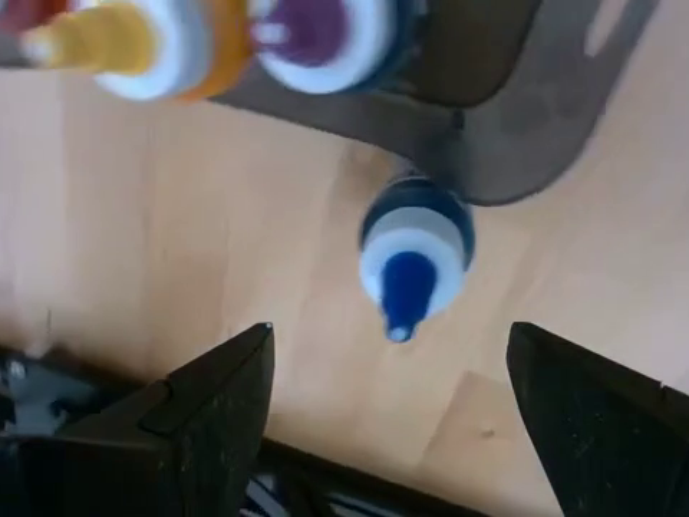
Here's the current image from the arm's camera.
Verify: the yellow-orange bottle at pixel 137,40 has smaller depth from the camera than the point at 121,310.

Yes

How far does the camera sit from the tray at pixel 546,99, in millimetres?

The tray at pixel 546,99 sits about 130 millimetres away.

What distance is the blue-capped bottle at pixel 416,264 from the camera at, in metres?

The camera is 0.119 metres from the blue-capped bottle at pixel 416,264.

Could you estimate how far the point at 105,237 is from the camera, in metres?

I'd say 0.259 metres.

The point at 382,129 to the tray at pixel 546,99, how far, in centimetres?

8.4 centimetres or so.

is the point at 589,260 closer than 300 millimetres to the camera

Yes

